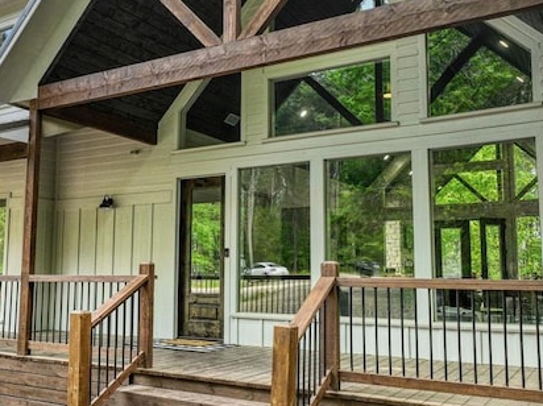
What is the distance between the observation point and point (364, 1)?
6.89m

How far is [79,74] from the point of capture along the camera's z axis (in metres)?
6.48

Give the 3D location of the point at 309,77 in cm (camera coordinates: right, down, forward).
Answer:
(48, -162, 717)

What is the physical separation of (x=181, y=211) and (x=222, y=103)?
164cm

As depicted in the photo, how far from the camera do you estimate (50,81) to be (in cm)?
612

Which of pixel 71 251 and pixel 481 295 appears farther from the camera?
pixel 71 251

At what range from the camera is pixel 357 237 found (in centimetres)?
663

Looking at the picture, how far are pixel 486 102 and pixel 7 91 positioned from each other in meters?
5.26

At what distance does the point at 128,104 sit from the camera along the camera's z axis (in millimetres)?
7373

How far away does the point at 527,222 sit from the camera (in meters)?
5.79

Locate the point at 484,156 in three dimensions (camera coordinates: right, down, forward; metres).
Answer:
(2.24, -0.49, 6.01)

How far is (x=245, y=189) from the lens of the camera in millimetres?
7422

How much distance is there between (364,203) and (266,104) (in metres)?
1.89

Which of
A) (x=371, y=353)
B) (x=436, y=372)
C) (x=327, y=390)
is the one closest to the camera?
(x=327, y=390)

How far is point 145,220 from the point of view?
8.02 meters

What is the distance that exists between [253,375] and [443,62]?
4001 millimetres

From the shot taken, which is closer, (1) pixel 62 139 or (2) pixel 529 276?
(2) pixel 529 276

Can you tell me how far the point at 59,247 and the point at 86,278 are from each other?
12.0ft

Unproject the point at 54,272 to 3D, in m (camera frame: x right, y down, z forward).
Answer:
(-3.50, 1.12, 8.75)

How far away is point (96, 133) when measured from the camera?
8.66m

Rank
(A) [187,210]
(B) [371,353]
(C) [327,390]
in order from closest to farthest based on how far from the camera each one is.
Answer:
(C) [327,390] → (B) [371,353] → (A) [187,210]

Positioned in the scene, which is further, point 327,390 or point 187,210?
point 187,210

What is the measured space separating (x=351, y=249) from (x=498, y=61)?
8.54ft
